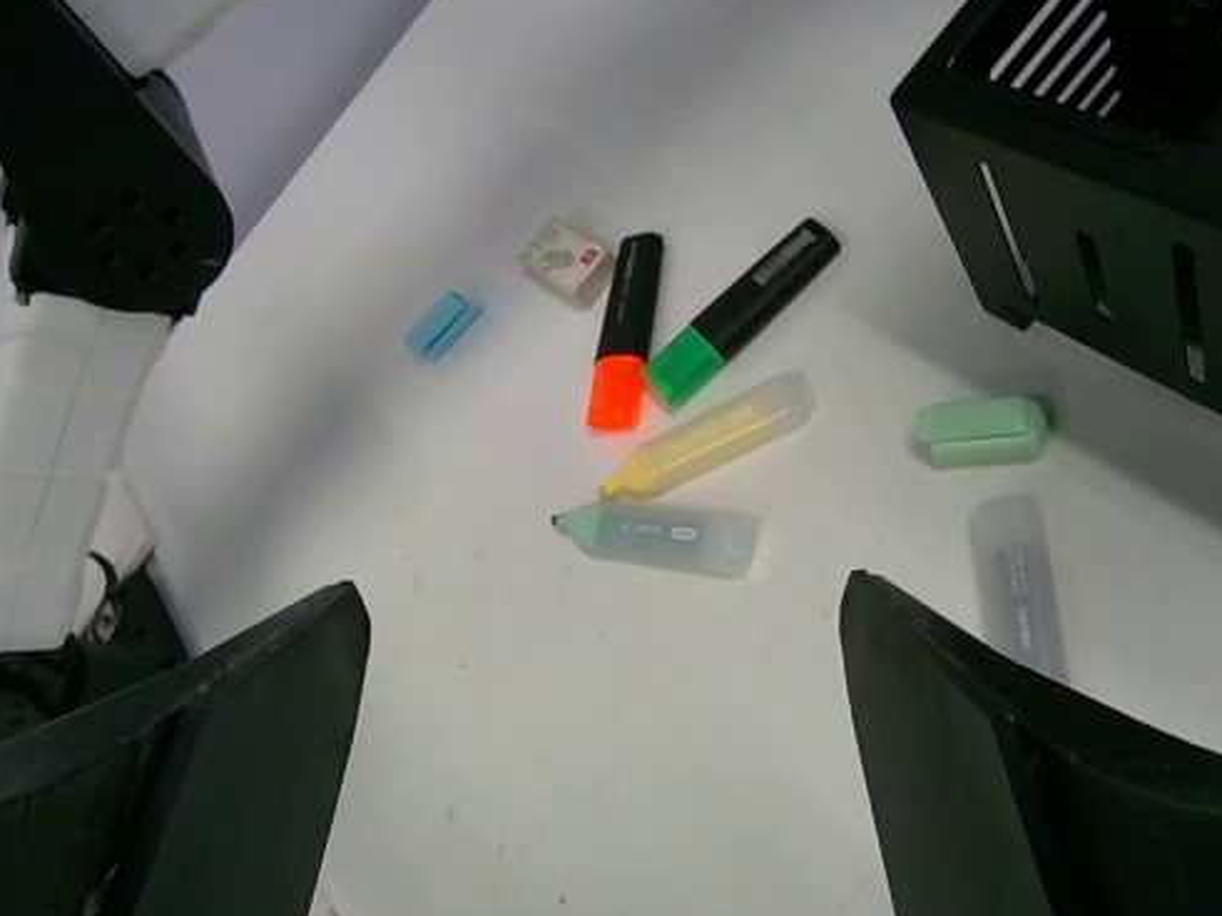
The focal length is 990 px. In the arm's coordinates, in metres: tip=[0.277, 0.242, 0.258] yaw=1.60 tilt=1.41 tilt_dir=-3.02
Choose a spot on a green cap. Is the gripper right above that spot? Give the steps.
Green cap: at (678, 372)
Going straight down, the gripper lands at: (970, 829)
Offset right in the image ≈ -0.089 m
Offset up in the image ≈ 0.200 m
Image right, in the arm's axes = (cos(yaw), sin(yaw)) = (cos(1.60), sin(1.60)) = (-0.029, 1.000)
Image up, in the arm's axes = (-sin(yaw), cos(yaw)) = (-1.000, -0.029)
Move = offset right × image right + offset up × image up = -0.089 × (-0.029, 1.000) + 0.200 × (-1.000, -0.029) = (-0.197, -0.095) m
Goal = tip + move = (0.277, 0.242) + (-0.197, -0.095) = (0.080, 0.147) m
Length of the move = √((-0.197)² + (-0.095)²) = 0.219 m
Lined up (within 0.02 m)? 0.219 ≥ 0.02, so no
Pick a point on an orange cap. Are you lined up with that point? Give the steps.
Orange cap: at (618, 377)
Going straight down, the gripper lands at: (970, 829)
Offset right in the image ≈ -0.122 m
Offset up in the image ≈ 0.210 m
Image right, in the arm's axes = (cos(yaw), sin(yaw)) = (cos(1.60), sin(1.60)) = (-0.029, 1.000)
Image up, in the arm's axes = (-sin(yaw), cos(yaw)) = (-1.000, -0.029)
Move = offset right × image right + offset up × image up = -0.122 × (-0.029, 1.000) + 0.210 × (-1.000, -0.029) = (-0.206, -0.128) m
Goal = tip + move = (0.277, 0.242) + (-0.206, -0.128) = (0.071, 0.114) m
Length of the move = √((-0.206)² + (-0.128)²) = 0.243 m
Lined up (within 0.02 m)? 0.243 ≥ 0.02, so no
